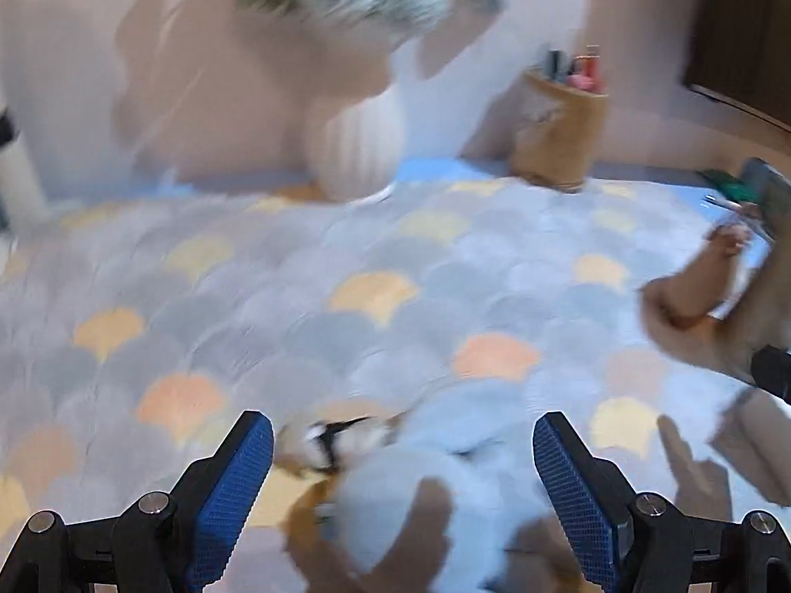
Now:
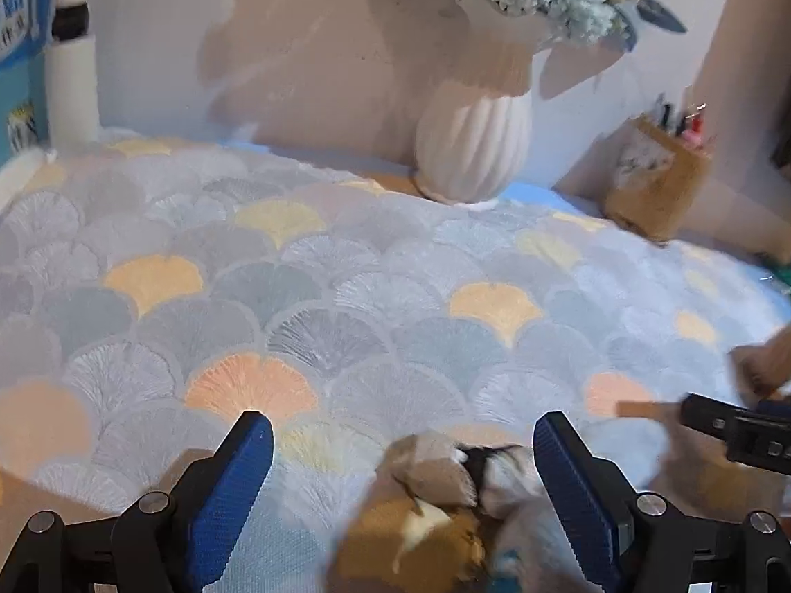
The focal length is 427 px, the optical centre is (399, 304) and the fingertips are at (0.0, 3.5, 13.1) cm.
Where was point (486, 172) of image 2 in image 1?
[366, 169]
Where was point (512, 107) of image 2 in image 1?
[377, 106]
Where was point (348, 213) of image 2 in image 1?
[250, 238]
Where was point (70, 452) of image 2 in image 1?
[68, 471]
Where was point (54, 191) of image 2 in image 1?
[22, 277]
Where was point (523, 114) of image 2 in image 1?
[391, 108]
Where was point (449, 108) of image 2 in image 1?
[321, 121]
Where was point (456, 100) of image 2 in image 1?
[326, 112]
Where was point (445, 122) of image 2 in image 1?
[320, 135]
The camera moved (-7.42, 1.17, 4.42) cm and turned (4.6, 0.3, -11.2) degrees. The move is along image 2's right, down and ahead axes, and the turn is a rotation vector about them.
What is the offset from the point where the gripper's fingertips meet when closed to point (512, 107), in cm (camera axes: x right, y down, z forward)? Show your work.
Same point in image 1: (377, 106)
Lens distortion: too large to triangulate
Depth ≈ 27.7 cm
Right of the camera ≈ 8.1 cm
Down from the camera ≈ -14.2 cm
From the fingertips = (right, down, depth) - fingertips = (8.1, -14.2, 27.7) - (0.0, 3.5, 13.1) = (8.1, -17.7, 14.6) cm
If I closed now, would that point be between the fingertips? no
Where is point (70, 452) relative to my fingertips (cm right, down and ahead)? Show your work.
Same point in image 1: (68, 471)
Lens distortion: too large to triangulate
Depth ≈ 12.0 cm
Right of the camera ≈ -12.6 cm
Down from the camera ≈ 5.6 cm
From the fingertips = (right, down, depth) - fingertips = (-12.6, 5.6, 12.0) - (0.0, 3.5, 13.1) = (-12.6, 2.1, -1.1) cm
If I closed now, would that point be between the fingertips? no
